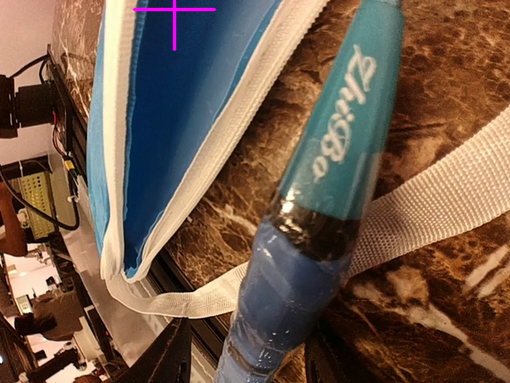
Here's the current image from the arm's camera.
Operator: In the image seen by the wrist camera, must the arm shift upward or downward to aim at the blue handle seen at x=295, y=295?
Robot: The gripper should go up.
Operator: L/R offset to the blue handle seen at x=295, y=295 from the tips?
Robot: Just about 0.010 meters to the right.
